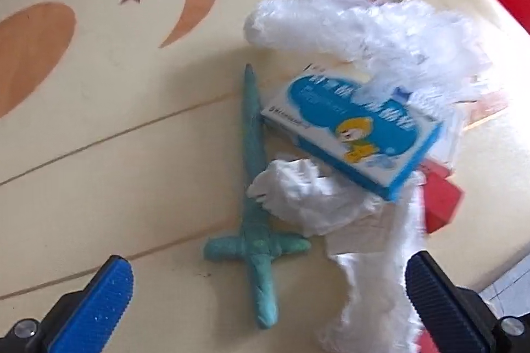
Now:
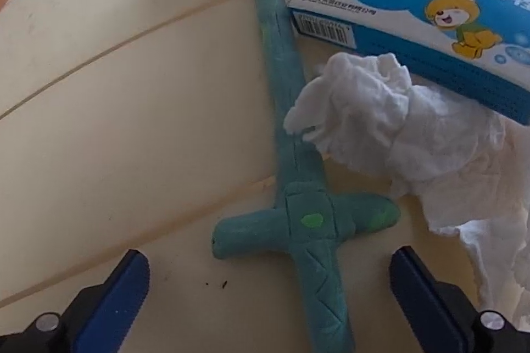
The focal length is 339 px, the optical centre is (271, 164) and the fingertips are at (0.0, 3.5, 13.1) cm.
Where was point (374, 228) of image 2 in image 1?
[292, 251]
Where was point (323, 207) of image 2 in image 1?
[264, 237]
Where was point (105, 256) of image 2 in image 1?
[137, 255]
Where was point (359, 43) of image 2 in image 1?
[299, 143]
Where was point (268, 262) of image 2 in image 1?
[232, 264]
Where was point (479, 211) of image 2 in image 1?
[365, 248]
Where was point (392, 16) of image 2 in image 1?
[316, 131]
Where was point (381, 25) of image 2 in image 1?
[309, 137]
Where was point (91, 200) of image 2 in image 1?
[130, 221]
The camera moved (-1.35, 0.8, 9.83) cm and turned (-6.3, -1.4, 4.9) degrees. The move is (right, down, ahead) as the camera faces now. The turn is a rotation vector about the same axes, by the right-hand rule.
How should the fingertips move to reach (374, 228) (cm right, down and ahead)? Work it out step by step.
In image 1: (292, 251)
Lens distortion: small
Corrected for the turn = (292, 251) rotated by (6.3, 1.4, -4.9) degrees = (305, 210)
Disparity in x = 305 - 374 = -69 px
Pixels from centre = 305 - 271 = 34 px
Depth = (focal length × move right - pixels from centre × move ahead) / disparity = (339 × (-1.35) - 34 × 9.83) / (-69) = (-457.65 - 334.22) / (-69) = -791.87 / (-69) = 11.5 cm
Right of the camera ≈ 3.7 cm
Down from the camera ≈ 2.3 cm
From the fingertips = (right, down, depth) - fingertips = (3.7, 2.3, 11.5) - (0.0, 3.5, 13.1) = (3.7, -1.2, -1.6) cm
If I closed now, would that point be between the fingertips? maybe
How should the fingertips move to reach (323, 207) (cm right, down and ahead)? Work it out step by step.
In image 1: (264, 237)
Lens distortion: small
Corrected for the turn = (264, 237) rotated by (6.3, 1.4, -4.9) degrees = (277, 199)
Disparity in x = 277 - 323 = -46 px
Pixels from centre = 277 - 271 = 6 px
Depth = (focal length × move right - pixels from centre × move ahead) / disparity = (339 × (-1.35) - 6 × 9.83) / (-46) = (-457.65 - 58.98) / (-46) = -516.63 / (-46) = 11.2 cm
Right of the camera = (x - centre x) × depth / focal length = (323 - 271) × 11.2 / 339 = 1.7 cm
Down from the camera = (y - centre y) × depth / focal length = (207 - 164) × 11.2 / 339 = 1.4 cm
From the fingertips = (right, down, depth) - fingertips = (1.7, 1.4, 11.2) - (0.0, 3.5, 13.1) = (1.7, -2.1, -1.9) cm
If I closed now, would that point be between the fingertips? no
